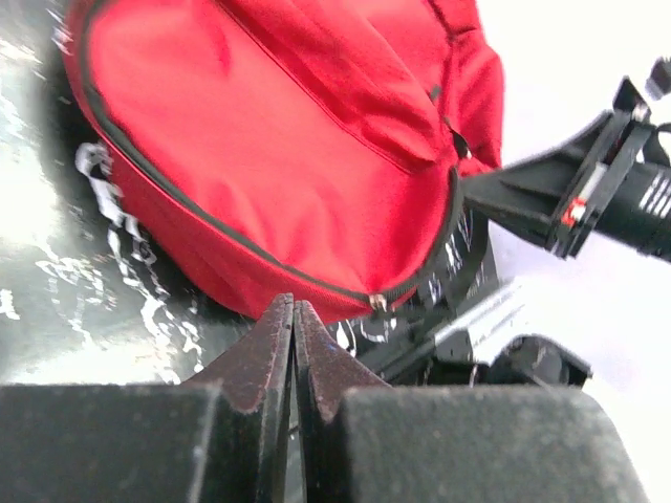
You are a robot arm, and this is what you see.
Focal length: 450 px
Tell me if the spot at [588, 167] is farther away than the spot at [489, 223]. Reply YES or NO. Answer: NO
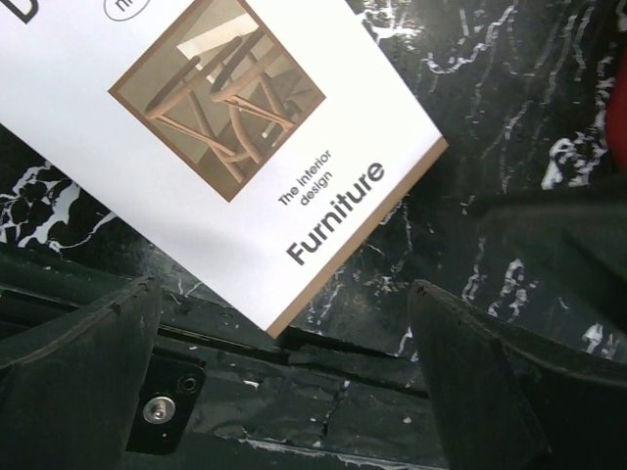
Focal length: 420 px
Tell me if the spot at [354, 433] is farther away than the spot at [172, 59]. Reply YES or NO. Answer: YES
